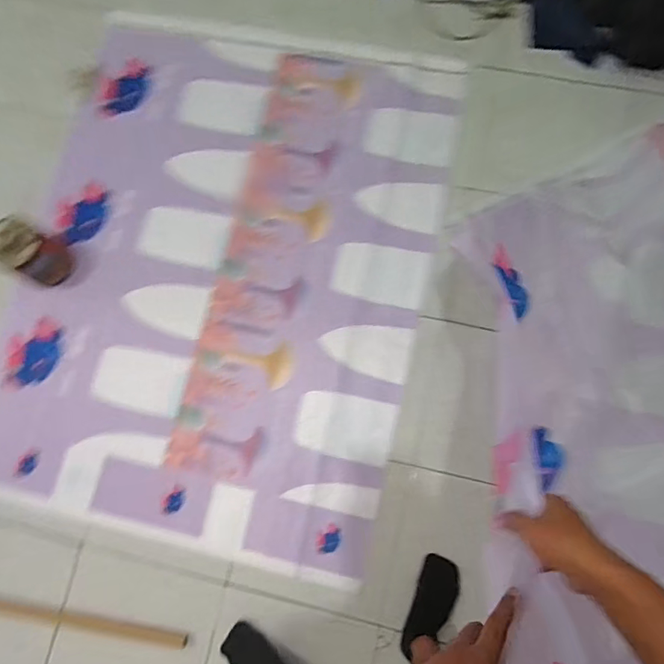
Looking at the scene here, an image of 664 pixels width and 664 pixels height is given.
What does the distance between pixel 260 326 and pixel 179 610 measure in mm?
770

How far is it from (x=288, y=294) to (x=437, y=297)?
41.0cm

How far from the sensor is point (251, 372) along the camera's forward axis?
4.049 feet

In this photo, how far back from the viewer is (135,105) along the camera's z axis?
1.517 meters

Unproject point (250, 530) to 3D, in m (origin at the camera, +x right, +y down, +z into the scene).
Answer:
(-0.215, 0.524, 1.140)

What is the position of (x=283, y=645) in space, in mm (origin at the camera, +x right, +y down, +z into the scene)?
(-120, 780, 1048)

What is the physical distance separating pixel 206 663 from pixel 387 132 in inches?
59.52

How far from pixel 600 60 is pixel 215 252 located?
1.275m

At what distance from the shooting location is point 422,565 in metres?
1.090

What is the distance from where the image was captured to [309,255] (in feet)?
4.350

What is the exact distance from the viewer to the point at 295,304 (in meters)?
1.297

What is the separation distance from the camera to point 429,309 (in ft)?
4.084

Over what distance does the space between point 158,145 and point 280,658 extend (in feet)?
5.059

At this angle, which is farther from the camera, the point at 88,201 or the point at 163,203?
the point at 163,203

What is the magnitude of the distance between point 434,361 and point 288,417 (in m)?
0.420

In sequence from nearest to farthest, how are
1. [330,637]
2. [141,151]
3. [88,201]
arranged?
1. [330,637]
2. [88,201]
3. [141,151]

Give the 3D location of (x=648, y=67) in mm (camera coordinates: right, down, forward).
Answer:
(898, -736, 1412)

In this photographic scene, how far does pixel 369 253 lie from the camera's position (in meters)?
1.284

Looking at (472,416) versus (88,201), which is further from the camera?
(88,201)

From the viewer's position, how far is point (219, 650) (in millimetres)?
1042

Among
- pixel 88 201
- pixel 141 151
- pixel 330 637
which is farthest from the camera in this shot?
pixel 141 151

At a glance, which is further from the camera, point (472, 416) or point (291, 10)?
point (291, 10)

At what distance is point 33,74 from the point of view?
1.508m
